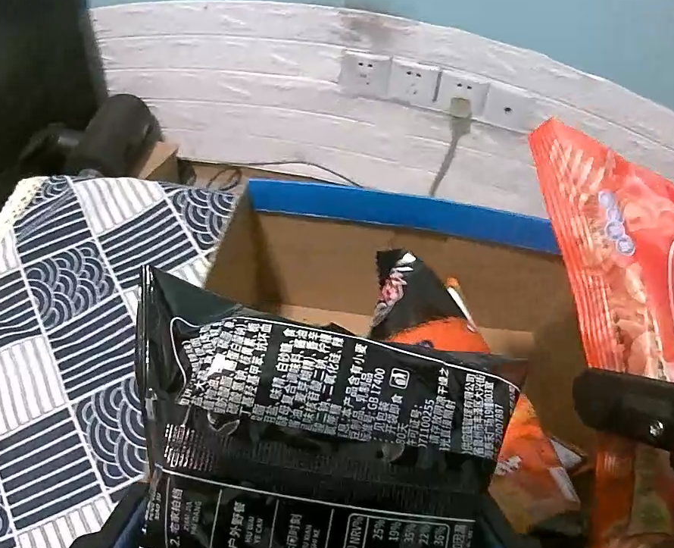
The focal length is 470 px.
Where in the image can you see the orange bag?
(636,309)

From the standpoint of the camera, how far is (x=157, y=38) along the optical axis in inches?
30.23

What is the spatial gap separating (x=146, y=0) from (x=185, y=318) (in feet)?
2.852

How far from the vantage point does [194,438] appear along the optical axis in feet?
0.269

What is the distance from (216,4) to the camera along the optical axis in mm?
711

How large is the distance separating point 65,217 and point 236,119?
581 millimetres

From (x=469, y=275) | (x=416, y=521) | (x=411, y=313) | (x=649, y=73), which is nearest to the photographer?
(x=416, y=521)

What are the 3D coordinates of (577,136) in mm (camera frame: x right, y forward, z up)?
(84, 145, 52)

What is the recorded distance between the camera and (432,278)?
205mm

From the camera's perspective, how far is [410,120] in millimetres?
824

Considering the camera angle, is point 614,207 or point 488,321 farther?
point 488,321

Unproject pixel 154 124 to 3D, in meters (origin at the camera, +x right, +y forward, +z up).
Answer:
(-0.377, 0.910, 0.334)

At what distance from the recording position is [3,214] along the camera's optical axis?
376 millimetres

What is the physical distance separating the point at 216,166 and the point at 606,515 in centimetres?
99.5

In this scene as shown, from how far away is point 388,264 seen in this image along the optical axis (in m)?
0.211

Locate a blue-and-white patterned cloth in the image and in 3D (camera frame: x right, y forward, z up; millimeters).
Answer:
(23, 385), at (-232, 280, -72)

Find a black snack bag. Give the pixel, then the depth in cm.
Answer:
[318, 476], 8.2 cm

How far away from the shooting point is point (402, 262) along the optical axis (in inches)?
8.20

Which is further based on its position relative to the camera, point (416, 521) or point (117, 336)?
point (117, 336)

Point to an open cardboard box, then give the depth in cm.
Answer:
(316, 268), 32.1 cm

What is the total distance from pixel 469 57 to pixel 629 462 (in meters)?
0.743
